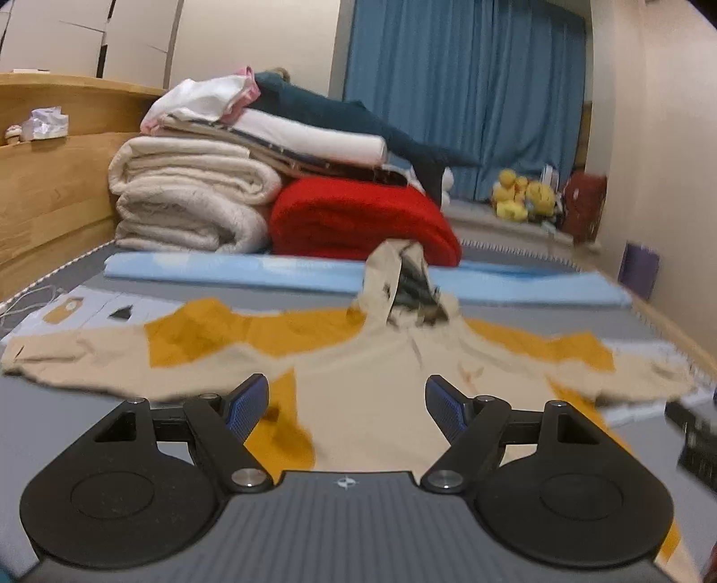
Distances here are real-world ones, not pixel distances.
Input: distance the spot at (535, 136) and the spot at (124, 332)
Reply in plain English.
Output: Around 244 centimetres, point to point.
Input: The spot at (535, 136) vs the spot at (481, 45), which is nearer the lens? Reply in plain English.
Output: The spot at (481, 45), I think.
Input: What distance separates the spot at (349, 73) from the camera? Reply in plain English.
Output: Maybe 173 centimetres.
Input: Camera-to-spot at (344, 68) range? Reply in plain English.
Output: I'd estimate 164 centimetres.
